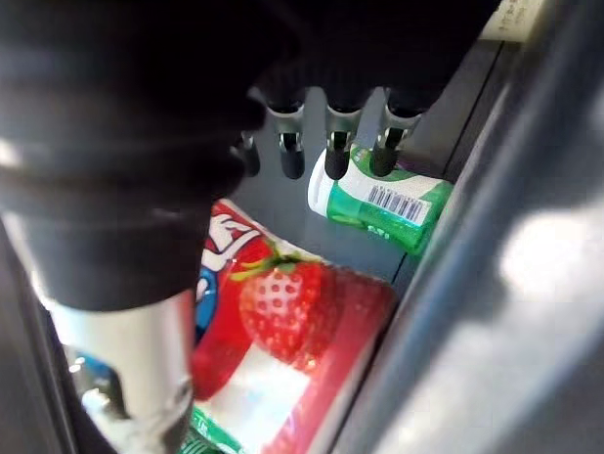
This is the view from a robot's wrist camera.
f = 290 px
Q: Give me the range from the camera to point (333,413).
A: 13 cm
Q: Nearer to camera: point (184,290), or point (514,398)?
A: point (184,290)
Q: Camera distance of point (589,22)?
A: 9 cm
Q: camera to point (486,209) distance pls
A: 10 cm
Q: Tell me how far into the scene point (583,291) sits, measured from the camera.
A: 9 cm
